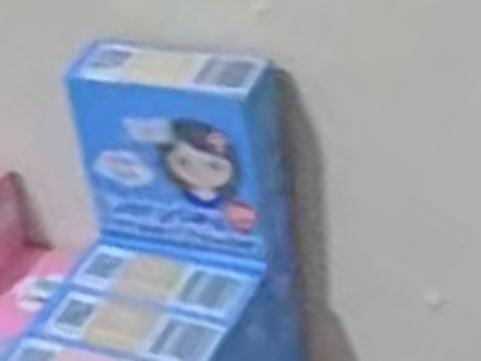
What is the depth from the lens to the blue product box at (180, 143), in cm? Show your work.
Edges: (193, 48), (193, 251)
Physical span parallel to the image plane ≈ 8.6 cm
Span in the image = 251 − 48 = 203 px
Focal length ≈ 1350 px
Depth = focal length × physical span ÷ span in the image = 1350 × 8.6 ÷ 203 = 57.2 cm
